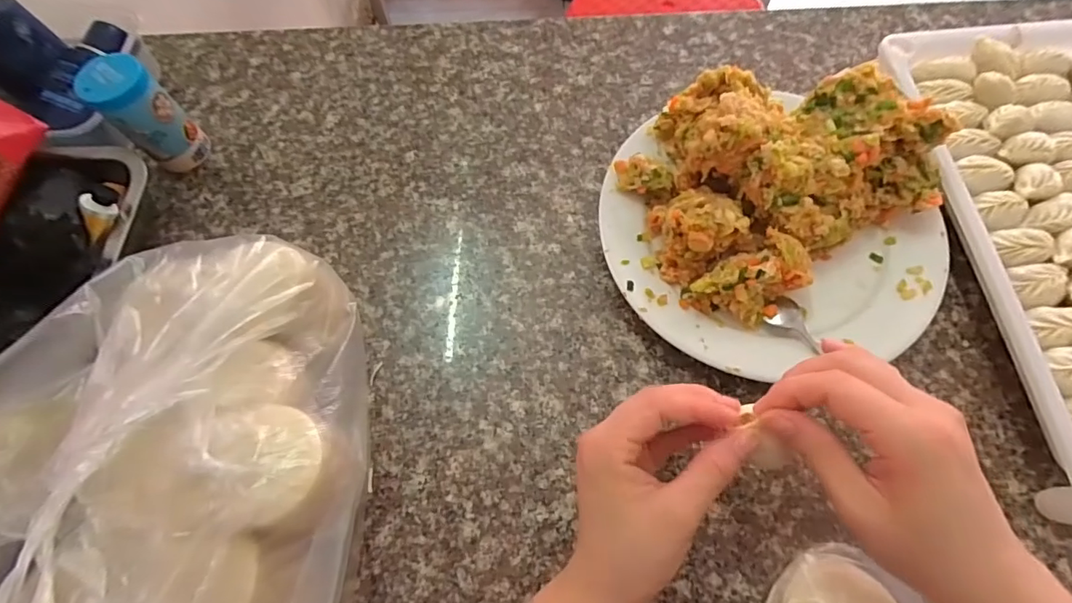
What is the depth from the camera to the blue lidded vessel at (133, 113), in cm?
42.2
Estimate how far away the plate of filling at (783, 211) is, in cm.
36.5
